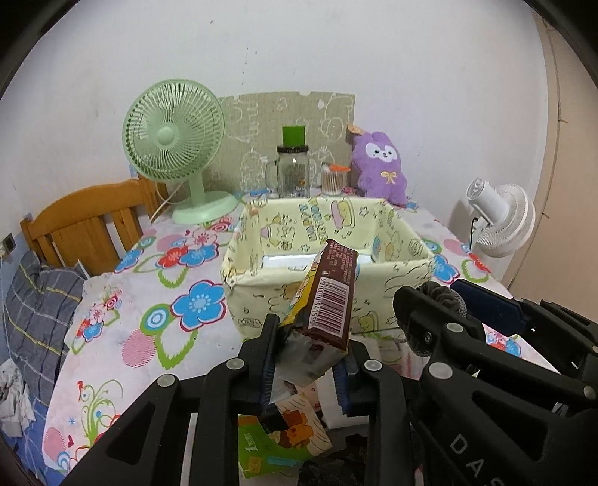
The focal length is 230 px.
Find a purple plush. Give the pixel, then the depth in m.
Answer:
(381,165), 0.512 m

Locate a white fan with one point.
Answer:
[501,221]

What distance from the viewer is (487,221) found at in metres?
0.587

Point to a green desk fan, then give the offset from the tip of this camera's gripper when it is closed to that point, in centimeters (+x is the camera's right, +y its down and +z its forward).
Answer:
(176,150), offset (-23.1, -24.0, 21.2)

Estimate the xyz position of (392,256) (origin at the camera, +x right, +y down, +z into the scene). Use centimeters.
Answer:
(11.3, -0.6, 27.1)

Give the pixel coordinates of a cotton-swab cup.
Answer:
(333, 181)

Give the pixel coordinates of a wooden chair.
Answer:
(86,224)

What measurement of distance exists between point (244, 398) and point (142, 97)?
48.5 cm

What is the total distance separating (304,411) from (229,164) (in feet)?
2.023

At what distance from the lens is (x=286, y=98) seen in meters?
0.495

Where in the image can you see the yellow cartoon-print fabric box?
(262, 288)

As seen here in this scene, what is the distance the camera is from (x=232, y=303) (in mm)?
194

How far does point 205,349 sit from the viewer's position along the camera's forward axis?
22.5 centimetres

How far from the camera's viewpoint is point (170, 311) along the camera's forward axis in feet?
0.879

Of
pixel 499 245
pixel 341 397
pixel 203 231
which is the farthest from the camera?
pixel 499 245

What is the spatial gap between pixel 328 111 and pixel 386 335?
0.569 metres

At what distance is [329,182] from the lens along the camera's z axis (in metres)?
0.573

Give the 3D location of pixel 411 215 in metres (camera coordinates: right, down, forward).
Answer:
(0.261, -0.109, 0.496)

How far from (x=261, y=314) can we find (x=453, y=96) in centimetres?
85.4

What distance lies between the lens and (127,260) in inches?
14.39

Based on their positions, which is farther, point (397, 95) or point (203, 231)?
point (397, 95)

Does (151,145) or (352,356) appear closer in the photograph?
(352,356)

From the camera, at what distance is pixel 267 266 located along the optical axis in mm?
327
